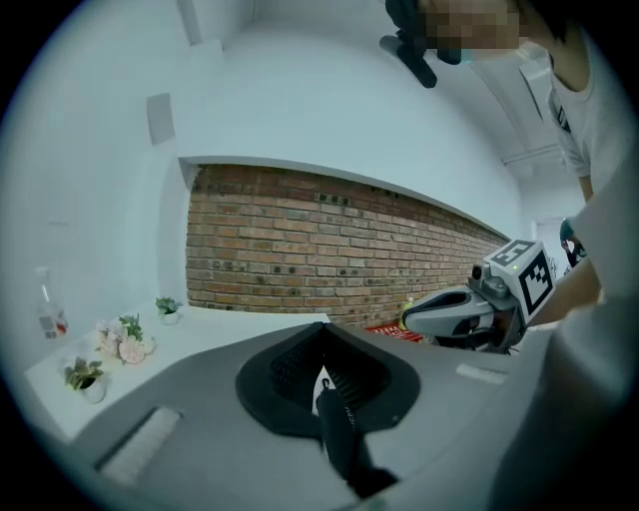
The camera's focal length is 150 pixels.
The point at (375,237) has a depth from the camera of 89.9 cm.
Of the point at (279,190) and the point at (446,239), the one nearer the lens is the point at (279,190).
Subtracting the depth of the point at (322,171) from that of the point at (332,286) gives 14.2 cm.
Checking the point at (330,289) against the point at (433,247), the one with less depth is the point at (330,289).
